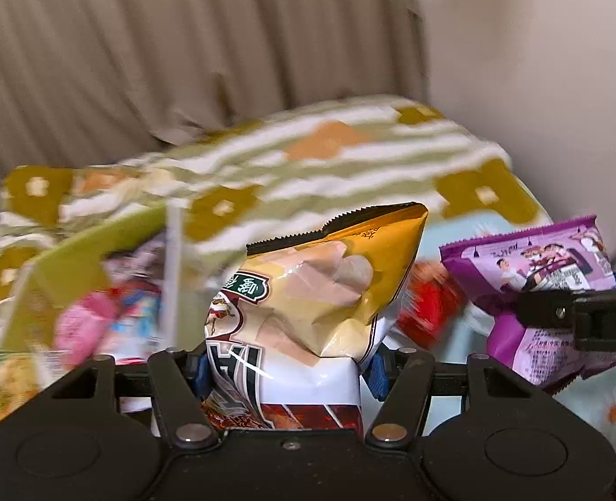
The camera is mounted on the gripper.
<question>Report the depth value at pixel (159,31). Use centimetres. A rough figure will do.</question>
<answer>95 centimetres</answer>
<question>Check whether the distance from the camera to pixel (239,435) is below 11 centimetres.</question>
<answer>yes</answer>
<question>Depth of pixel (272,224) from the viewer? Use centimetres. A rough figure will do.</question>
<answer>75 centimetres</answer>
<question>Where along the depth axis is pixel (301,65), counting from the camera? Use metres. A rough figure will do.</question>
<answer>1.20 metres</answer>
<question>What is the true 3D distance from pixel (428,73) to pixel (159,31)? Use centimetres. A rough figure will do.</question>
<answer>108 centimetres</answer>
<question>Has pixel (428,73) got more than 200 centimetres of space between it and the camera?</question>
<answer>no</answer>
